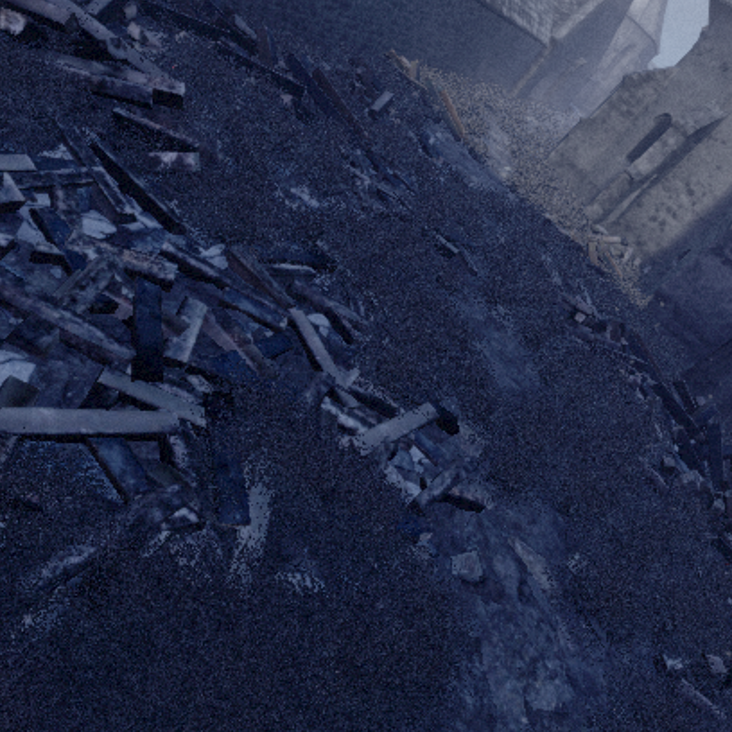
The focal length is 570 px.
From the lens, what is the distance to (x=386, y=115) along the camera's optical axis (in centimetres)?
1298

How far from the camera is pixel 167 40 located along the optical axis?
9128 millimetres

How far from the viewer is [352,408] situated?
5831 mm

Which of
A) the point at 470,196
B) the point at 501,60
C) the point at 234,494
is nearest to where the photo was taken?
the point at 234,494

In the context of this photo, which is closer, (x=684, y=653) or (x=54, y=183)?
(x=54, y=183)

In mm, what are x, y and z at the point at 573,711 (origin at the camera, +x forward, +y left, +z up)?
(5063, -1893, -3126)

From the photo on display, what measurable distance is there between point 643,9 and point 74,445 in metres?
58.1

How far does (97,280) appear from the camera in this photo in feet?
16.4

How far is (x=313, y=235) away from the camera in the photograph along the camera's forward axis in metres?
7.23

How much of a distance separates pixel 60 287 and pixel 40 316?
36cm

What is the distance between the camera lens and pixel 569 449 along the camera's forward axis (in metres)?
7.42

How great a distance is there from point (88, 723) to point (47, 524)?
1.12 metres

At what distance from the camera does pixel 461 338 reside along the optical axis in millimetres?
7650

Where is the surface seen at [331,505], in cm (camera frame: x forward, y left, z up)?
(480, 27, -115)

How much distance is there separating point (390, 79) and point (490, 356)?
937 centimetres

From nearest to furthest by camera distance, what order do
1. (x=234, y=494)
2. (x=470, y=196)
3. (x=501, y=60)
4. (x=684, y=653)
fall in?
1. (x=234, y=494)
2. (x=684, y=653)
3. (x=470, y=196)
4. (x=501, y=60)

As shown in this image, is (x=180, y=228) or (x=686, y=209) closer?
(x=180, y=228)

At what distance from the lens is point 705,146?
1676 cm

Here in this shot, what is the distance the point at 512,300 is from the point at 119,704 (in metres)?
8.05

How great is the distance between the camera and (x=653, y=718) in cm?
524

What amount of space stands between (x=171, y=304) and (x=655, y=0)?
57.7 m

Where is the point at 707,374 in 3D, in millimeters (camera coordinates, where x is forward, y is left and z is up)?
(11894, -7472, -172)

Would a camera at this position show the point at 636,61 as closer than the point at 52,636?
No
